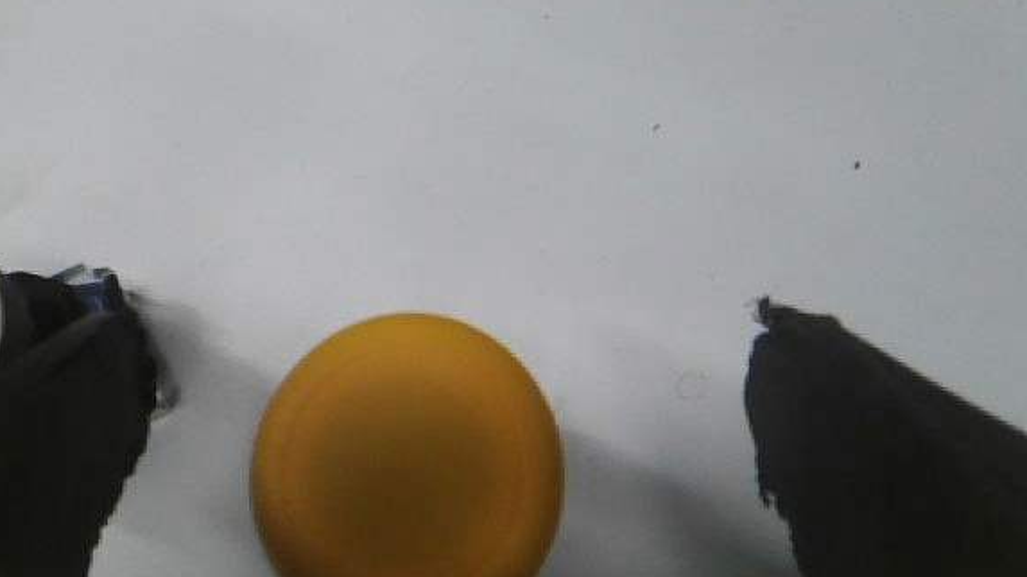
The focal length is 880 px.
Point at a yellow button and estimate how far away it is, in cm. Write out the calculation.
Pixel: (407, 486)
Edges: (253, 476), (563, 476)
Size in pixels = 563 - 253 = 310 px
Real size ≈ 3.8 cm
Distance = focal length × real size / size in pixels = 880 × 3.8 / 310 = 10.8 cm
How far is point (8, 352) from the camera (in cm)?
13.0
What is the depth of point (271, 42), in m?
0.213
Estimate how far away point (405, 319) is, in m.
0.113
